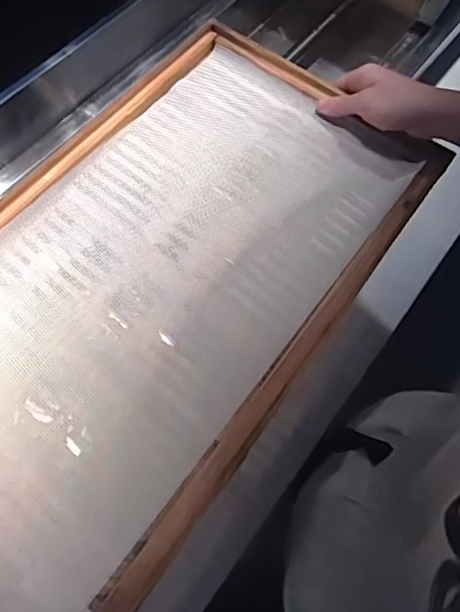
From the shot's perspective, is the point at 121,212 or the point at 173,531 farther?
the point at 121,212

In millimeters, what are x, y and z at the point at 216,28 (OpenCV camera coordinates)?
(-14, -323, 575)

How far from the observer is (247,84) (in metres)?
0.571

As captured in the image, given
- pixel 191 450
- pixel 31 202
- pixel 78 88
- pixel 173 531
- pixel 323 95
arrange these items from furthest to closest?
pixel 78 88
pixel 323 95
pixel 31 202
pixel 191 450
pixel 173 531

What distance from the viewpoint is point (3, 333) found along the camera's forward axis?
0.435 meters

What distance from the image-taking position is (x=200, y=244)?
49.2 centimetres

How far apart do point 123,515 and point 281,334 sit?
0.635 feet

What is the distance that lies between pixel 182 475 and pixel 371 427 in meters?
0.272

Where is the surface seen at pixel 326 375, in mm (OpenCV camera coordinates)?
(125, 88, 754)

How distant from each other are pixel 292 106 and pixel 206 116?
0.309ft

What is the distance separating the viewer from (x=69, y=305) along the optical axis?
17.90 inches

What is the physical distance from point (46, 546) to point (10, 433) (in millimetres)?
84

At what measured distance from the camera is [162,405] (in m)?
0.439

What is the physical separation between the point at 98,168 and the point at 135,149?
45 mm

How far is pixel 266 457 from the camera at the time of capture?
71.1cm

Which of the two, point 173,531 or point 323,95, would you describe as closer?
point 173,531

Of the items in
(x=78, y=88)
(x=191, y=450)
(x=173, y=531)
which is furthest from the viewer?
(x=78, y=88)

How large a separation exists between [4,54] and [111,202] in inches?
7.58

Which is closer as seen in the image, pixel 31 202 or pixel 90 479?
pixel 90 479

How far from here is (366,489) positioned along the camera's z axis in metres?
0.519

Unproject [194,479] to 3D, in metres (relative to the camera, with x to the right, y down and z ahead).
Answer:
(-0.029, 0.125, 0.410)

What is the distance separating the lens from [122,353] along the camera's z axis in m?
0.446

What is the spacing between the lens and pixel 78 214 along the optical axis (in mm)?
484
